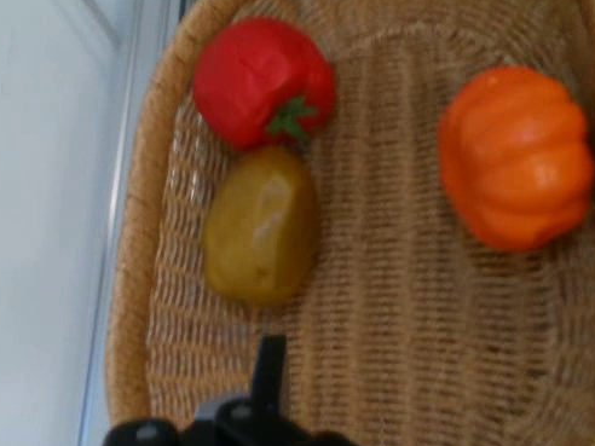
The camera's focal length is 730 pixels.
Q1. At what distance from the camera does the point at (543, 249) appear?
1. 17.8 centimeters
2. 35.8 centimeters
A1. 2.

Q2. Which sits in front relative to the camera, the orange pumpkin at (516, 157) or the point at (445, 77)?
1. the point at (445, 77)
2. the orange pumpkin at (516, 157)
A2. 2.

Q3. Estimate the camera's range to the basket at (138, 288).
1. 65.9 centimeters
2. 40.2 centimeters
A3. 2.

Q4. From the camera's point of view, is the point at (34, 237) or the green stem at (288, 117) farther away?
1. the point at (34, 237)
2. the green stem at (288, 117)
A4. 1.

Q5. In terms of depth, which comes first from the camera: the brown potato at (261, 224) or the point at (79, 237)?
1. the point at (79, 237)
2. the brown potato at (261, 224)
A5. 2.

